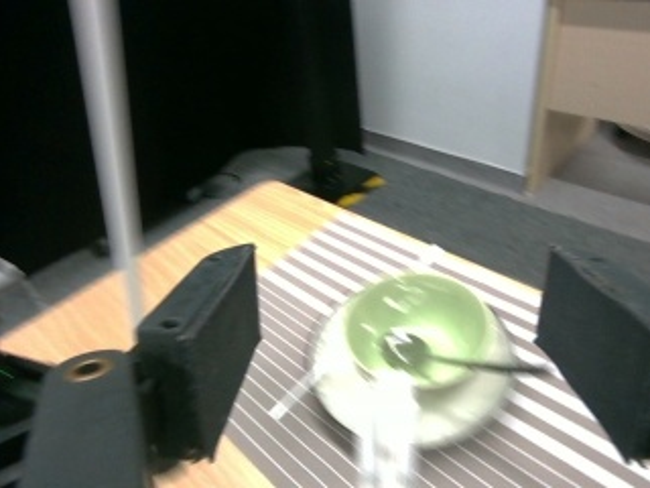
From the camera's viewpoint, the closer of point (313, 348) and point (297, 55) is point (313, 348).
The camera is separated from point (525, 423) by 0.34 m.
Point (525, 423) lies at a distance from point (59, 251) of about 1.51 m.
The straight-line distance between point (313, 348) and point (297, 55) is 1.32 m.
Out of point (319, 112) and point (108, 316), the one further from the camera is point (319, 112).
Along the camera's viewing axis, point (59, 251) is 1.47 m out.
